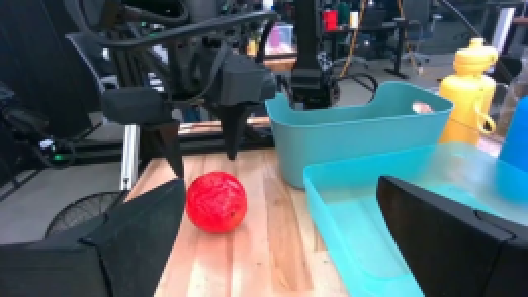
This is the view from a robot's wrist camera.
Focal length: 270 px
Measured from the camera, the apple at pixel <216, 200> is 324 mm away.
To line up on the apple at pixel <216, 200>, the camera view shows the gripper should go down.
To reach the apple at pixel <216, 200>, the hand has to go left.
